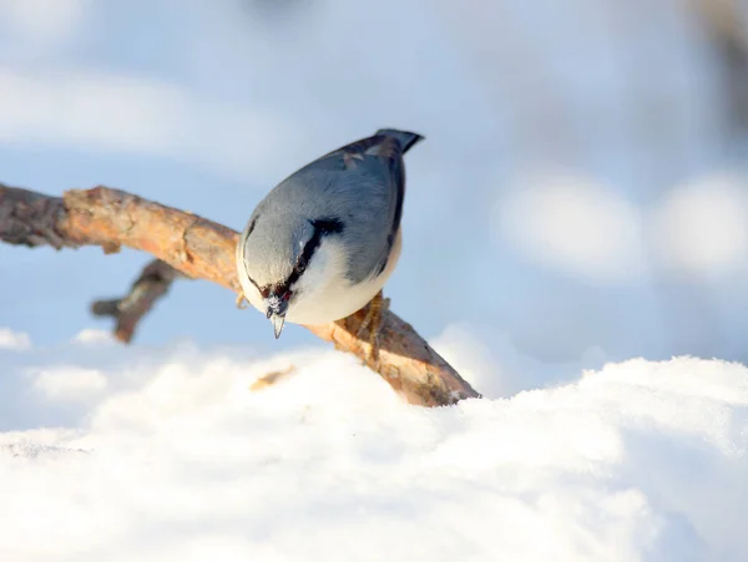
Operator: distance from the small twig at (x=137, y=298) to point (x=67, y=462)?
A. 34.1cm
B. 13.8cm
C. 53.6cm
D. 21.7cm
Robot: D
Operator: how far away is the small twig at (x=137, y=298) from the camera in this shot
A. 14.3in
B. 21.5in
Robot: B
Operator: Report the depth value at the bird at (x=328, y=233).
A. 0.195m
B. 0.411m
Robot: B
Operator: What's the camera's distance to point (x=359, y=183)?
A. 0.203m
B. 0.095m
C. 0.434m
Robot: C
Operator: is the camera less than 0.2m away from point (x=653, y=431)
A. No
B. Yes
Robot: A
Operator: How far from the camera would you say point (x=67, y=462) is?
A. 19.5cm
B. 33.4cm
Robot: B
